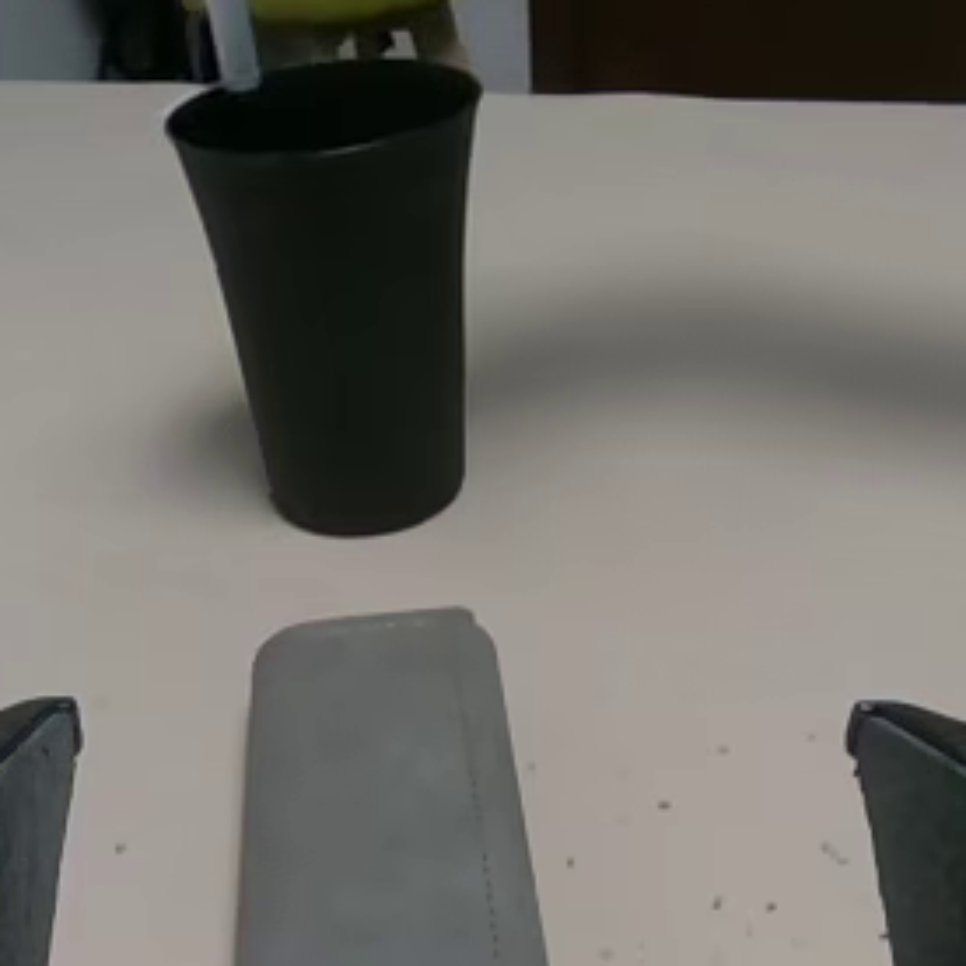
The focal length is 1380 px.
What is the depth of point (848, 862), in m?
0.284
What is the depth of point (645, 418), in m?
0.439
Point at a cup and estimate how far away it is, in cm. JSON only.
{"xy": [334, 169], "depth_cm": 32.3}
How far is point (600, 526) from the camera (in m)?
0.393
